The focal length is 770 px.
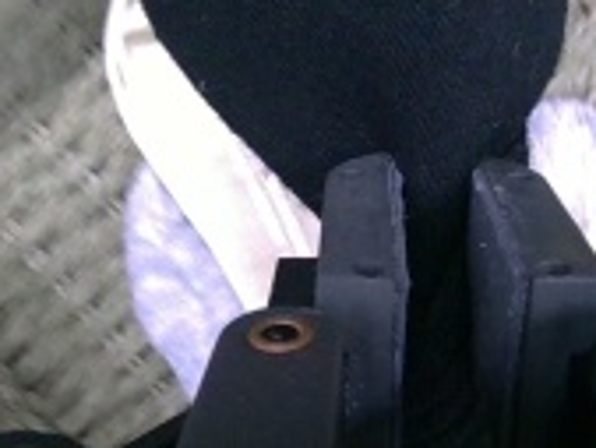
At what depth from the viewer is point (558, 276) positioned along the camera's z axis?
0.080 m

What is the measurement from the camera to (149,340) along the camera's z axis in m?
0.214

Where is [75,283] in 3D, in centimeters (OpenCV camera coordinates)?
(-6.0, 1.6, 21.6)

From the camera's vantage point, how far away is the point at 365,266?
3.33 inches

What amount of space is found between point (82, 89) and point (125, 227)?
41mm

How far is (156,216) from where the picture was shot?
0.194 meters

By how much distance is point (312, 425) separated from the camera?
6.4cm

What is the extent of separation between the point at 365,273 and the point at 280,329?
1.1 cm

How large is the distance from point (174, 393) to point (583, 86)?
5.51 inches

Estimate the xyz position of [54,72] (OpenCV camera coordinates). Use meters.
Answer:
(-0.065, -0.041, 0.214)

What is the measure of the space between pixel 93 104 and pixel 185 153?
4.0cm

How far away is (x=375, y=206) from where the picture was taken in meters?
0.099

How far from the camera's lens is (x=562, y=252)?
0.277 ft

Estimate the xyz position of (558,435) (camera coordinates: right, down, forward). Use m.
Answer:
(0.030, 0.024, 0.085)

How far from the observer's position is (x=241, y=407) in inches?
2.65

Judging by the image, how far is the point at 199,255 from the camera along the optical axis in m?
0.190

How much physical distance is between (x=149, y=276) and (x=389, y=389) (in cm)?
12.2
